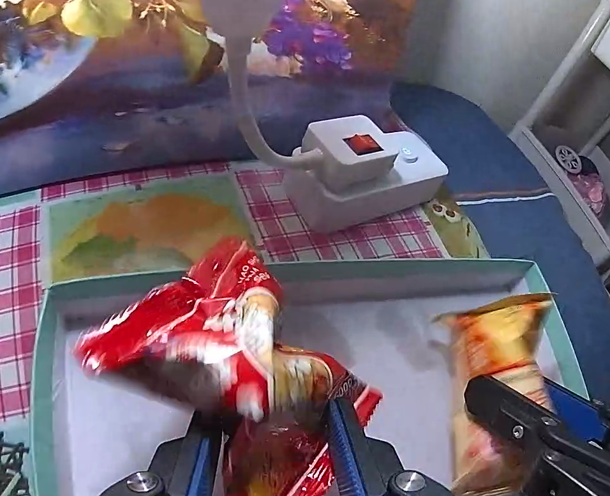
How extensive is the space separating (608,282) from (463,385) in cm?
42.1

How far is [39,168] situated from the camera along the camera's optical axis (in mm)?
193

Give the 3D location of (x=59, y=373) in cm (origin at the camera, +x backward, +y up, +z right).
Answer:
(-14.0, -5.2, -10.7)

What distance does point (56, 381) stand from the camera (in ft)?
0.445

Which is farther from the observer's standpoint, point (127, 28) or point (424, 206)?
point (424, 206)

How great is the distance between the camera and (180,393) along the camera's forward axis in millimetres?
91

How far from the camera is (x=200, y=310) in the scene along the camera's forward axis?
0.104 meters

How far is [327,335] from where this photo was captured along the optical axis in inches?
7.78

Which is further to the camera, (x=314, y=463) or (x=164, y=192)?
(x=164, y=192)

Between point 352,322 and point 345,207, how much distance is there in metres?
0.067

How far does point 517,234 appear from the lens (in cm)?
31.4

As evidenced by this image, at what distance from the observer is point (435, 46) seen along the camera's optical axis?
0.387 meters

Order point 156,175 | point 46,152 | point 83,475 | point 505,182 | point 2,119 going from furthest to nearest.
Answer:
point 505,182 > point 156,175 > point 46,152 > point 2,119 > point 83,475

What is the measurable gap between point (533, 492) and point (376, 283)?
0.136 metres

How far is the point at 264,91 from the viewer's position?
0.233 m

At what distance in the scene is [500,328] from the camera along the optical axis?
168 mm

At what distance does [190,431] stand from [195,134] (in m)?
0.189

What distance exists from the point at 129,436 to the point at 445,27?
46.1 centimetres

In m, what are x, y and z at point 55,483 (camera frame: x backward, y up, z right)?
(-0.106, -0.087, -0.095)

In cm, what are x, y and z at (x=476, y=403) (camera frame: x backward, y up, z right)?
(-15.6, -6.7, 8.0)

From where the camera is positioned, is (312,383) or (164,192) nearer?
(312,383)

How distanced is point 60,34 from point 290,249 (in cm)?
18.1

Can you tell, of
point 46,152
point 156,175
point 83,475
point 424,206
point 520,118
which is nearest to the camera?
point 83,475
